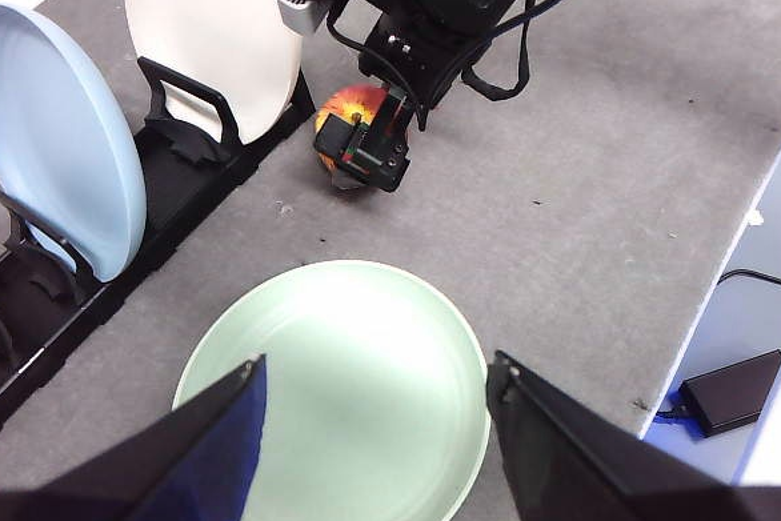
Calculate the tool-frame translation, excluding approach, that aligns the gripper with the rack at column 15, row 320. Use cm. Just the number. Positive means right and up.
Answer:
[-27.6, -13.9]
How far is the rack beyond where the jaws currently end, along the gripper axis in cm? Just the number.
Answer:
29.9
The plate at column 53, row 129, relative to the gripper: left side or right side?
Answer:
left
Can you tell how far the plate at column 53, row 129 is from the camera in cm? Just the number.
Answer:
45.0
